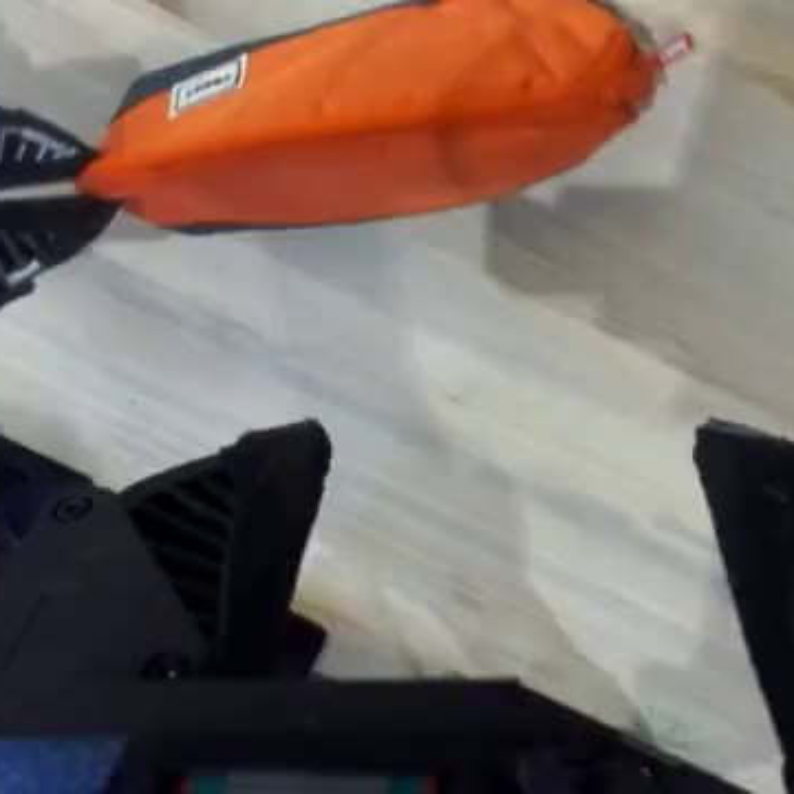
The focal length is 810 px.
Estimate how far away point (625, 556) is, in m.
0.47
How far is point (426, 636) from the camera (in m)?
0.53
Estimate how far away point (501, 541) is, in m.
0.48
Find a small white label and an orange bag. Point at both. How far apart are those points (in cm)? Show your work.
Small white label: at (217, 80), depth ≈ 32.5 cm
Orange bag: at (402, 111), depth ≈ 29.6 cm
Offset in the image plane ≈ 8.1 cm
Depth offset = 32.5 − 29.6 = 2.9 cm
Total distance = √(offset in the image plane² + depth offset²) = √(8.1² + 2.9²) = 8.6 cm
